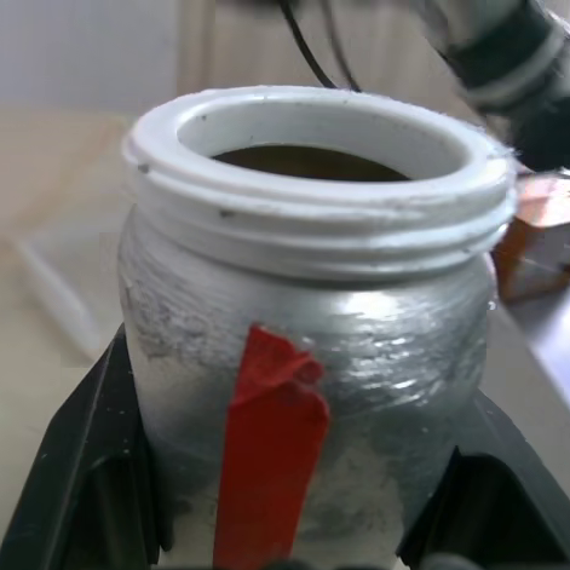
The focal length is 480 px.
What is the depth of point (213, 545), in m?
0.063
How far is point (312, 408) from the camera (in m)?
0.056
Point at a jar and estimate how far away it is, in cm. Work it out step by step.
Position in the image: (410, 297)
Edge pixels: (126, 324), (484, 330)
Apparent size = sqrt((484 - 126)**2 + (330 - 324)**2) = 358 px
Physical size ~ 4.5 cm
Depth = focal length * physical size / apparent size = 480 * 4.5 / 358 = 6.0 cm
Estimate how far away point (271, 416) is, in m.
0.056
